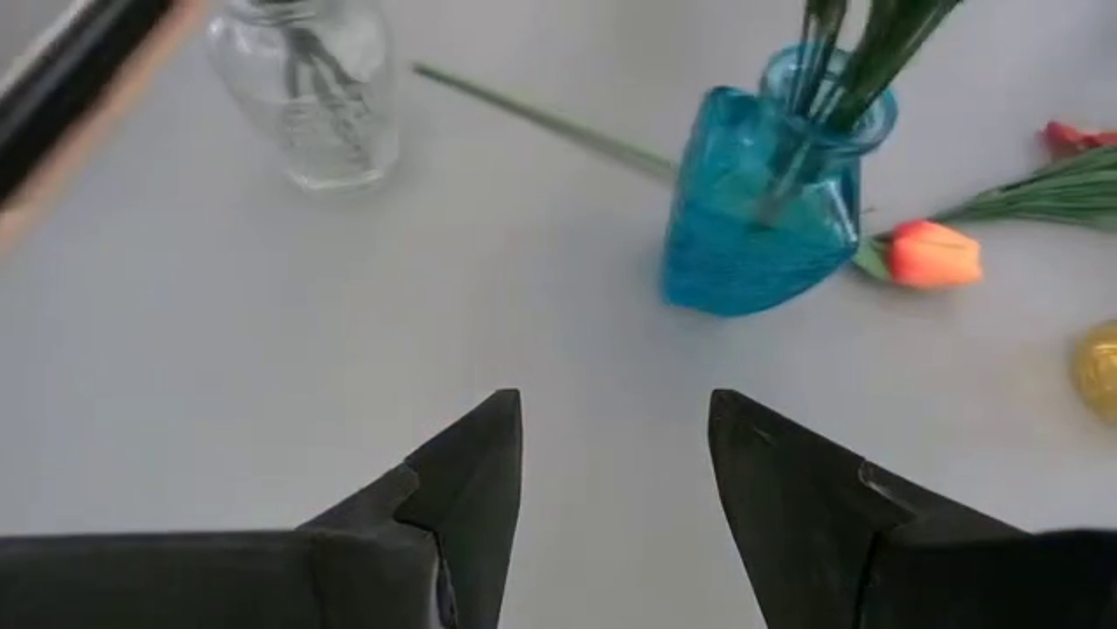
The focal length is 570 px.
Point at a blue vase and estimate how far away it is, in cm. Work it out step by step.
Pixel: (765, 221)
Edges: (684, 160), (857, 212)
Apparent size = sqrt((857 - 684)^2 + (212 - 160)^2) = 181 px
Actual size ≈ 6.5 cm
Distance from the camera = focal length * actual size / apparent size = 570 * 6.5 / 181 = 20.5 cm
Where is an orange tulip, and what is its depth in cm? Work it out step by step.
Pixel: (932, 252)
Edges: (889, 254), (979, 254)
Apparent size = 979 - 889 = 90 px
Actual size ≈ 4.5 cm
Distance from the camera = focal length * actual size / apparent size = 570 * 4.5 / 90 = 28.5 cm
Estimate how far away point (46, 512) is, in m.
0.218
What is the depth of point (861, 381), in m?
0.287
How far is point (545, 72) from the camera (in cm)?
34.5
